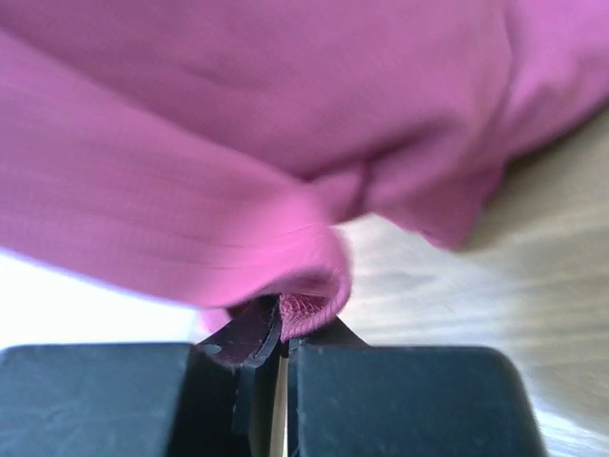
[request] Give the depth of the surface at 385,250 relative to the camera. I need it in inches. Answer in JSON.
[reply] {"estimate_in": 12.3}
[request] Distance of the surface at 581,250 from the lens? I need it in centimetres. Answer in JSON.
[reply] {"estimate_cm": 18.6}
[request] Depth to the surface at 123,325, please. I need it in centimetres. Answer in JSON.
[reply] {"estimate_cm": 67.3}
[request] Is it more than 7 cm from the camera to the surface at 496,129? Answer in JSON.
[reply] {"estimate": true}
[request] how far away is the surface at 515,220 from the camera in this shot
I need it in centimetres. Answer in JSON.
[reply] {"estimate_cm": 22.3}
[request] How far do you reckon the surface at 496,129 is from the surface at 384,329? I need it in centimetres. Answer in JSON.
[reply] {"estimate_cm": 16.5}
